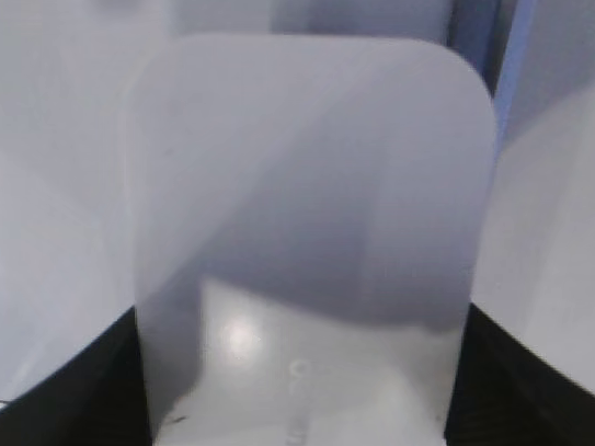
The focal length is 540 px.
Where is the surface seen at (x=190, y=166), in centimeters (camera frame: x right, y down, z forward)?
(-1.9, -1.0, 9.3)

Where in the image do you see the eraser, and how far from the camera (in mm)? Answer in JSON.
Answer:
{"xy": [301, 195], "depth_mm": 95}

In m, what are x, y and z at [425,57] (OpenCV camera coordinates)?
(0.021, -0.027, 0.088)

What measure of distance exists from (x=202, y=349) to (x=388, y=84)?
61mm

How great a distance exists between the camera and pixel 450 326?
4.04 inches

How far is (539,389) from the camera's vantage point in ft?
0.27

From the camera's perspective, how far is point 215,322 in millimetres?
103

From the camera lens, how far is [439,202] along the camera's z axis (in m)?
0.10

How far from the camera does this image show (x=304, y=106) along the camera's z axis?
0.09 metres

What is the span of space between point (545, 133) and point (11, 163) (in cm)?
14.8

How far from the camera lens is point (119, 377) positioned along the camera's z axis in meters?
0.09

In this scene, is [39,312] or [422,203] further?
[39,312]

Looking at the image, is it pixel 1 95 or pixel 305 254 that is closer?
pixel 305 254

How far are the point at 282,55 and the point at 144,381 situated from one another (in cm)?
6.5

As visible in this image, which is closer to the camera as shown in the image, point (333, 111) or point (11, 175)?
point (333, 111)

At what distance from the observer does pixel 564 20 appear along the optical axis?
0.14 metres

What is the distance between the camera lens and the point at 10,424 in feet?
0.24

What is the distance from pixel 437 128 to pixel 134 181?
0.05 m
